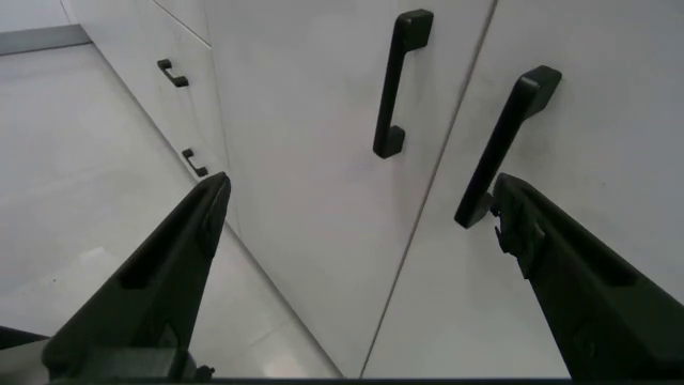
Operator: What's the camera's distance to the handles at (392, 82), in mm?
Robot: 208
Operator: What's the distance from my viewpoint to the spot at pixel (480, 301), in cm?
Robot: 24.6
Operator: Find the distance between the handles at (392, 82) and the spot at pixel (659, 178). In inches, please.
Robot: 5.4
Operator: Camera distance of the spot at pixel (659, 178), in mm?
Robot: 148
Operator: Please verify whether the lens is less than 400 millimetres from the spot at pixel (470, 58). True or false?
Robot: True.
